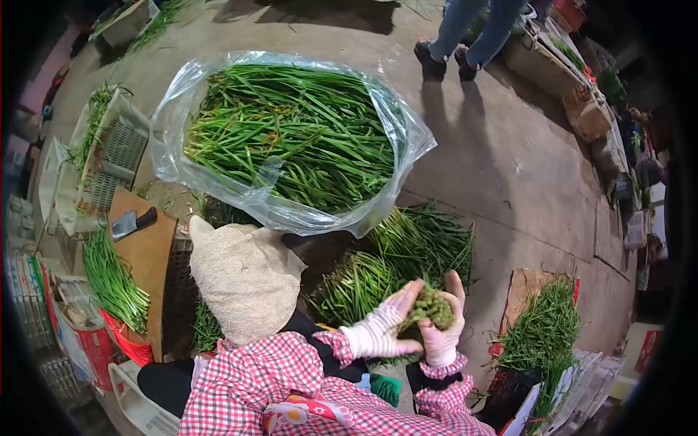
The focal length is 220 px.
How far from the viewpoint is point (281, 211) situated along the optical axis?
0.43m

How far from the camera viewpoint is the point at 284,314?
340 millimetres

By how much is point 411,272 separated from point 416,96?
76.6cm

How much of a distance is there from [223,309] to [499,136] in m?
1.23

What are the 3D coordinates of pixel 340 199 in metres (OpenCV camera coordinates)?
(-0.002, -0.028, 0.458)

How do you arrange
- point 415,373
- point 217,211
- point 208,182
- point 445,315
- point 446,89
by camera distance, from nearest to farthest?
1. point 445,315
2. point 415,373
3. point 208,182
4. point 217,211
5. point 446,89

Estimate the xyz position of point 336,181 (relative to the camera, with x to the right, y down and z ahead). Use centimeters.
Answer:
(-1.0, -6.2, 44.1)

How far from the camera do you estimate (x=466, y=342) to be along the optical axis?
756mm

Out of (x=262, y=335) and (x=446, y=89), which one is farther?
(x=446, y=89)

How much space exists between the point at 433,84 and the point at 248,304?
1154 millimetres

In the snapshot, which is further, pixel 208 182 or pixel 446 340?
pixel 208 182

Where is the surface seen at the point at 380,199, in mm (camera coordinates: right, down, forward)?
(71, -25, 413)

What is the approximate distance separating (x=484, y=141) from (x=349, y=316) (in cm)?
92.2

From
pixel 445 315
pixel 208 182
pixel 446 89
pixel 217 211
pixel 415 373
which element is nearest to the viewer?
pixel 445 315

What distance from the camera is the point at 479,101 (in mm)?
886

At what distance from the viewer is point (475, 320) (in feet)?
2.50

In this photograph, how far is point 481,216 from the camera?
81.5 centimetres

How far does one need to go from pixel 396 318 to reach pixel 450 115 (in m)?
0.91

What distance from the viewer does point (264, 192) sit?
1.333 feet

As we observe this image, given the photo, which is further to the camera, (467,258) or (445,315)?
(467,258)

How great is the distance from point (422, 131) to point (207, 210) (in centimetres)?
79.9

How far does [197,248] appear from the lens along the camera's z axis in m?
0.31

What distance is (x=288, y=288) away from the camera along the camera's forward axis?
390mm
